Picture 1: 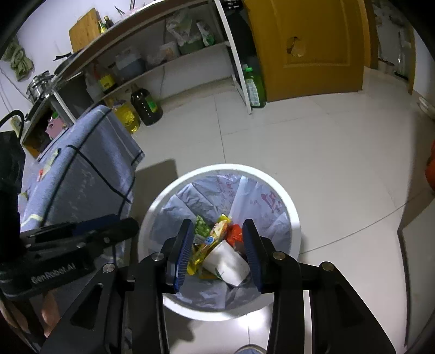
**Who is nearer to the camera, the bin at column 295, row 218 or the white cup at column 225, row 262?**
The bin.

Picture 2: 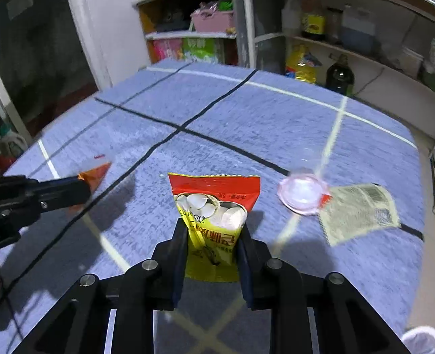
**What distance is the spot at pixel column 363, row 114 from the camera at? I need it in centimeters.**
24.3cm.

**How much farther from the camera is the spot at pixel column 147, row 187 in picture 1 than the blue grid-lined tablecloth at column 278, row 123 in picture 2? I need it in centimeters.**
47.5cm.

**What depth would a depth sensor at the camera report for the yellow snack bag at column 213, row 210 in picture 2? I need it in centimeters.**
10.5cm.

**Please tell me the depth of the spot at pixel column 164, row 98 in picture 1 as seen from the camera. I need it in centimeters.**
114.2cm.

